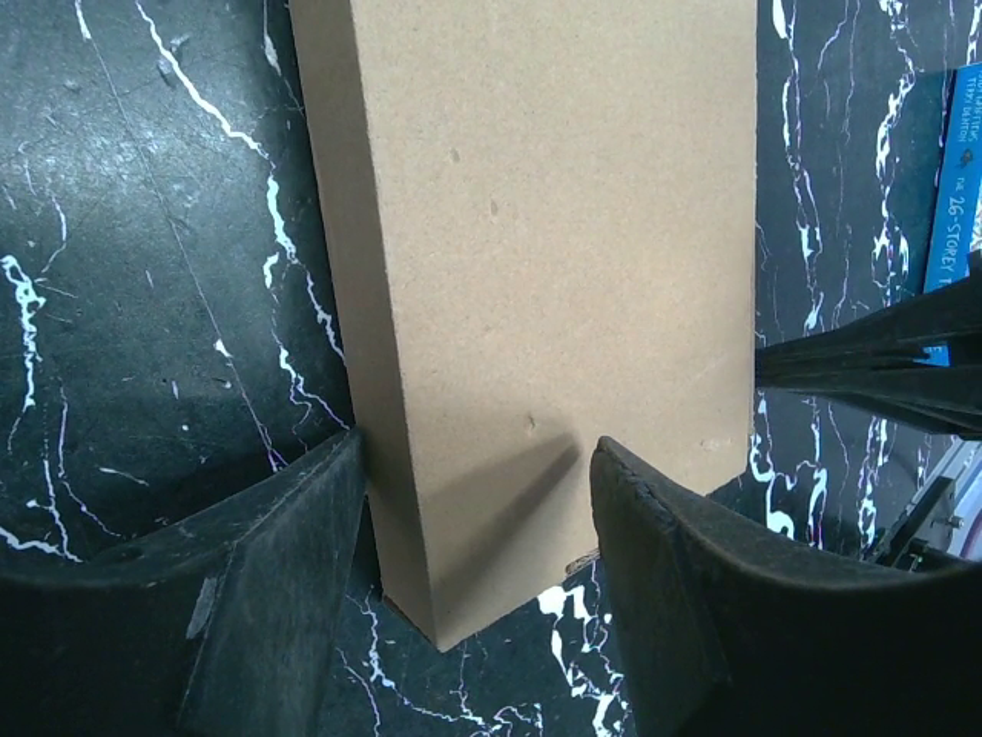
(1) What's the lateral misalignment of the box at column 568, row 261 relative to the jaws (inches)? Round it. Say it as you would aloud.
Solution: one inch right
